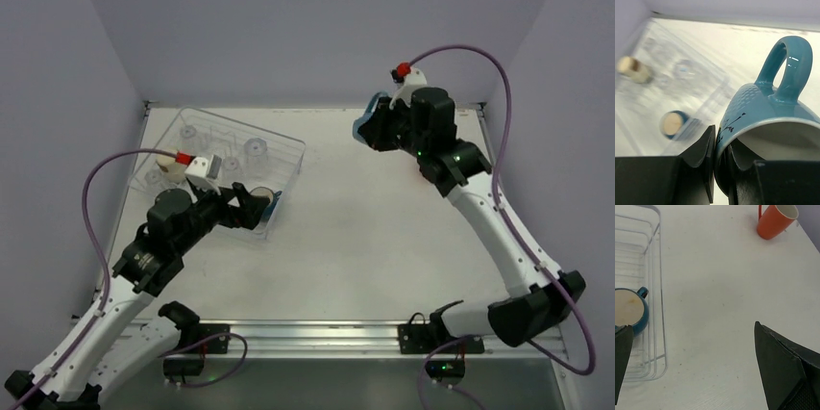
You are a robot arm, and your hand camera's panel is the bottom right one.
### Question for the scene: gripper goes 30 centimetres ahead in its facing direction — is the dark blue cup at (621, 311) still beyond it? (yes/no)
no

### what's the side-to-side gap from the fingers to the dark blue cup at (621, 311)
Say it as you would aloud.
eleven centimetres to the left

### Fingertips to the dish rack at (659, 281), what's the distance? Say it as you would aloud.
thirty-three centimetres

